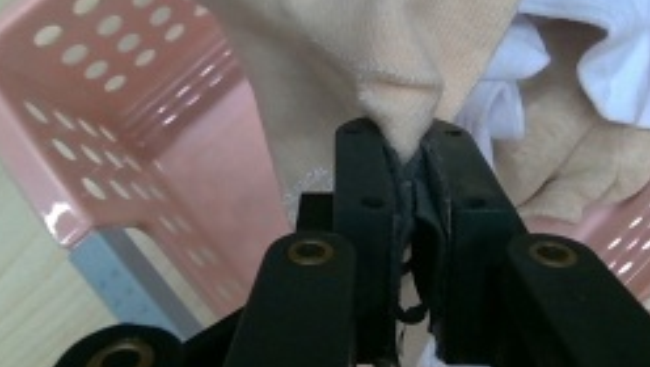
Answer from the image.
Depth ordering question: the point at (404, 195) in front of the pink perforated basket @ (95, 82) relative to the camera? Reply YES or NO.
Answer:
YES
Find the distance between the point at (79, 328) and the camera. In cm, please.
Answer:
Depth: 23.6 cm.
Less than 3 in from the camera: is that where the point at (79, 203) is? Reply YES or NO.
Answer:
NO
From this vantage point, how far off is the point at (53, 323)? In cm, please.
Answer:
Close to 23.7 cm.
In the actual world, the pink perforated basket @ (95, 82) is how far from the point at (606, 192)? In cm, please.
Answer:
Approximately 19.7 cm.
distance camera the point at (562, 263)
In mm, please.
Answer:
Depth: 72 mm.
